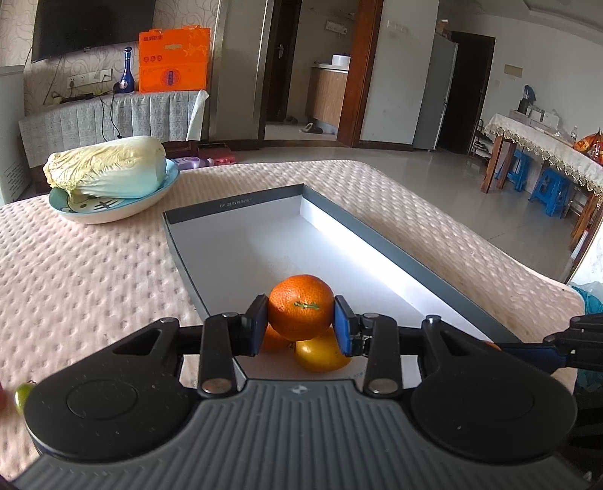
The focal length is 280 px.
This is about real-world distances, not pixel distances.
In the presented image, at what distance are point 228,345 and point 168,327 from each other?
27 millimetres

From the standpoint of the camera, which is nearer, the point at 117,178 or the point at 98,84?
the point at 117,178

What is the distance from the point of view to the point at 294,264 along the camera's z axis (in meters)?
0.276

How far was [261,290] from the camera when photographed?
240 millimetres

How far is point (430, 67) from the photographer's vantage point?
251.9 cm

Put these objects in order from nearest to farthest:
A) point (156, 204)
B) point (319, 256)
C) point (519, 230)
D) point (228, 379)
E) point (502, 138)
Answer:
1. point (228, 379)
2. point (319, 256)
3. point (156, 204)
4. point (519, 230)
5. point (502, 138)

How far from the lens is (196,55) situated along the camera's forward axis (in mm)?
1254

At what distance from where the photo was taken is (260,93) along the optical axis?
6.391 ft

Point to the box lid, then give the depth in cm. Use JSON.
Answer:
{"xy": [234, 211], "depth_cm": 30.2}

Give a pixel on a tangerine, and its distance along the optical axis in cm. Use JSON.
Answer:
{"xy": [300, 307], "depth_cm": 13.6}

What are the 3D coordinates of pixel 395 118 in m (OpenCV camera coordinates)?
(1.006, -1.262, 2.695)

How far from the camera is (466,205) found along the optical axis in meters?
1.940

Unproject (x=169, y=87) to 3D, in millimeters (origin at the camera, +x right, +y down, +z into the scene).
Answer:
(-754, -856, 1320)

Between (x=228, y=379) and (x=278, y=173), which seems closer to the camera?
(x=228, y=379)

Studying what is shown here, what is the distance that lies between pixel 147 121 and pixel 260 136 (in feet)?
3.263

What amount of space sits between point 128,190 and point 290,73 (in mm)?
3404

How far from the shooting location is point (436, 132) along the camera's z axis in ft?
10.292

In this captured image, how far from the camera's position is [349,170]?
0.548 m

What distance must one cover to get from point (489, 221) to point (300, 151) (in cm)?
166.7
